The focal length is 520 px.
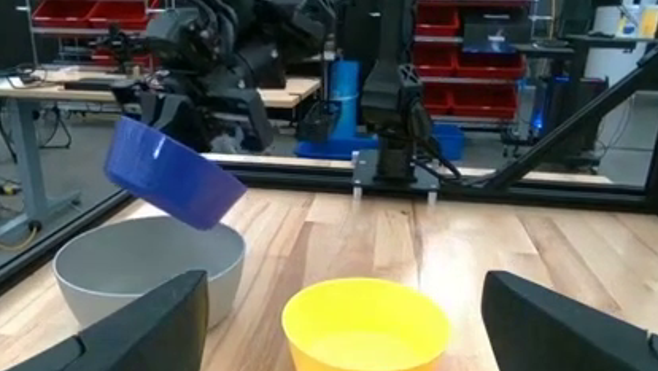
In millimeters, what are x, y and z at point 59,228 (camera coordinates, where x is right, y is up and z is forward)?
(-311, -50, 575)

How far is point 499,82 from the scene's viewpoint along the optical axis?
381.4 cm

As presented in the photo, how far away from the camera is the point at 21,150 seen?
260.4 cm

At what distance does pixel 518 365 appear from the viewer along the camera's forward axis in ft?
0.304

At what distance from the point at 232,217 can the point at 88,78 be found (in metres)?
2.024

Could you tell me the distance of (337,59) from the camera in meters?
3.576

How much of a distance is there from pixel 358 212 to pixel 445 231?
0.119m

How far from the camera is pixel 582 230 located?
66.6 centimetres

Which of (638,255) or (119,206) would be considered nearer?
(638,255)

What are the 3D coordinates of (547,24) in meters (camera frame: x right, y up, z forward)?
(1.541, 1.133, 3.761)

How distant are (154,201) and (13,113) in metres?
2.659

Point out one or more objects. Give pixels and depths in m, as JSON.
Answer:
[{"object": "grey bowl", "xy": [142, 271], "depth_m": 0.478}]

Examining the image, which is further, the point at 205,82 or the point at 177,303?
the point at 205,82

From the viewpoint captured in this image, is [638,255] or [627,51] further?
[627,51]

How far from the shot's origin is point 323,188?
78.0cm

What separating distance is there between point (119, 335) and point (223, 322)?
380 millimetres

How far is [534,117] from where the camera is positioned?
3725mm

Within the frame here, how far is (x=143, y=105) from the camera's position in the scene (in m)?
0.466
